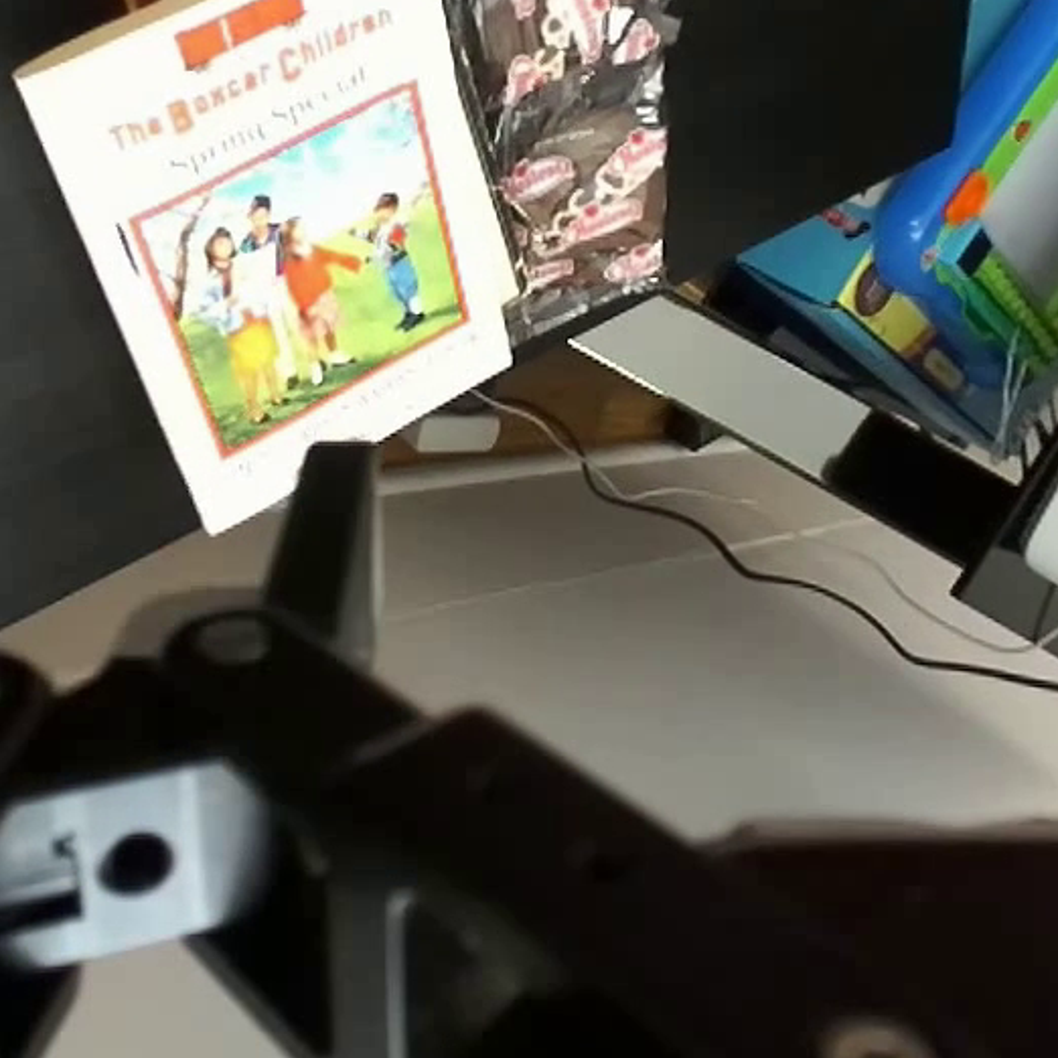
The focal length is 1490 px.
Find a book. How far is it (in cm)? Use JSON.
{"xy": [252, 128], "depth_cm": 46.9}
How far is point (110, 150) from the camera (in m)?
0.447
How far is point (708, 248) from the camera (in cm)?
70.5
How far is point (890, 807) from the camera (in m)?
0.933
